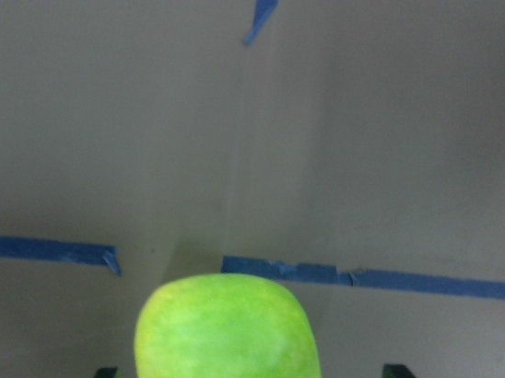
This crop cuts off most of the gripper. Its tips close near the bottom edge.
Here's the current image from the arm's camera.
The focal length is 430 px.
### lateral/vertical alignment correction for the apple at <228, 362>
0.8 cm left, 0.6 cm up.

